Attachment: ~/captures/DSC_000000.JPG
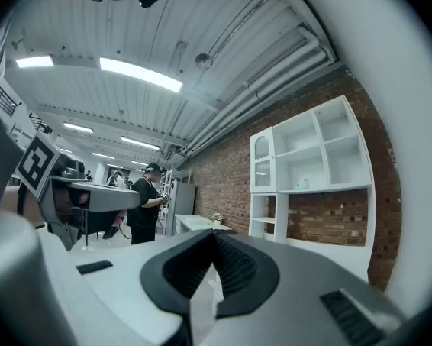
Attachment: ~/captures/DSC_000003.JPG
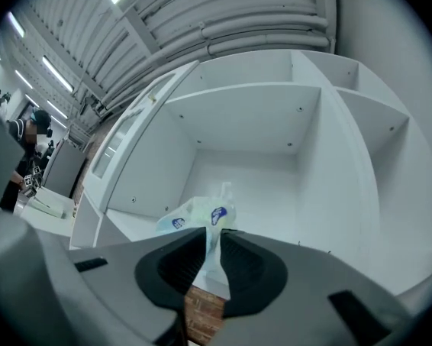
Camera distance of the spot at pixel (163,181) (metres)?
Approx. 0.33 m.
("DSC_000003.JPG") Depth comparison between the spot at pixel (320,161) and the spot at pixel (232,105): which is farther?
The spot at pixel (232,105).
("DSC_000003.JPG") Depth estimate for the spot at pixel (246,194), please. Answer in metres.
Approx. 0.35 m.
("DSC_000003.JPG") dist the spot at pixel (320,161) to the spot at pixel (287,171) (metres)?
Approx. 0.16 m.
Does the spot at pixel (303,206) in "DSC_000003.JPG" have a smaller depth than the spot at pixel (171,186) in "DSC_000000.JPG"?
Yes.
